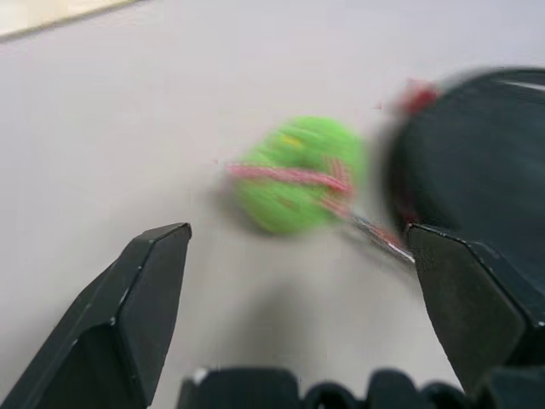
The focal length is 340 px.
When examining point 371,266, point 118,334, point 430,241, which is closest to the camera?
point 118,334

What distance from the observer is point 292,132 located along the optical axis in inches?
6.60

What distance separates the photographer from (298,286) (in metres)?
0.14

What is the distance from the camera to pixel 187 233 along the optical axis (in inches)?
4.05

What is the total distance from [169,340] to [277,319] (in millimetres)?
62

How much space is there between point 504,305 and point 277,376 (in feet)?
0.15

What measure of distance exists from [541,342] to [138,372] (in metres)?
0.07

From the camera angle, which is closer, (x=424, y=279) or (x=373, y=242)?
(x=424, y=279)

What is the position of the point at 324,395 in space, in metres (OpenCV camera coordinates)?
(0.010, 0.035, 0.061)

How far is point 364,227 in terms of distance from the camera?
16.4cm

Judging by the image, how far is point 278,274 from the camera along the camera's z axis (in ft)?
0.49

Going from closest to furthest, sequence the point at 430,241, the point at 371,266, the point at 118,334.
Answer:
the point at 118,334
the point at 430,241
the point at 371,266

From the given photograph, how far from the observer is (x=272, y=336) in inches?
5.15

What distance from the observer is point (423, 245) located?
0.10 m

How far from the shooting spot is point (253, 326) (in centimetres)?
13.3

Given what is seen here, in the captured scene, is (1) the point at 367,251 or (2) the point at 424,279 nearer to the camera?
(2) the point at 424,279

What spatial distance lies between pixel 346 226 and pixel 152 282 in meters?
0.11

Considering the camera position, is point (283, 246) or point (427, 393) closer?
point (427, 393)

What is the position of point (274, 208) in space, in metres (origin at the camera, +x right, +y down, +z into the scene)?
(0.001, 0.001, 0.153)

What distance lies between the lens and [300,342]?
0.419 ft

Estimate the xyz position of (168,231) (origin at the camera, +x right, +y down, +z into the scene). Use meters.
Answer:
(-0.027, 0.007, 0.086)
